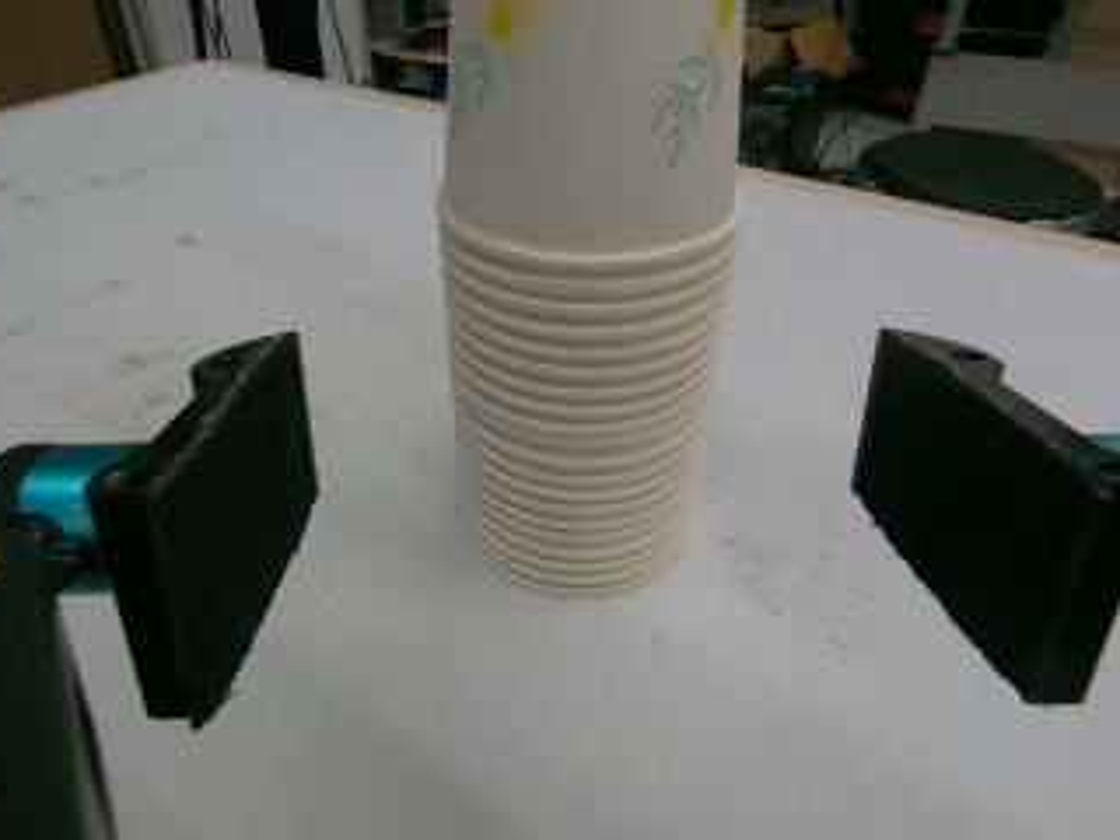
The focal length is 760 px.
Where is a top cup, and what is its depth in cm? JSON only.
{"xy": [593, 82], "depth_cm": 13.9}
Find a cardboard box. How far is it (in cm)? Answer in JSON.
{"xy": [796, 40], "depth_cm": 232.8}
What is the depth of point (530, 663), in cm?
20.1
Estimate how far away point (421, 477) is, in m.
0.256
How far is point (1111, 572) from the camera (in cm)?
7.2
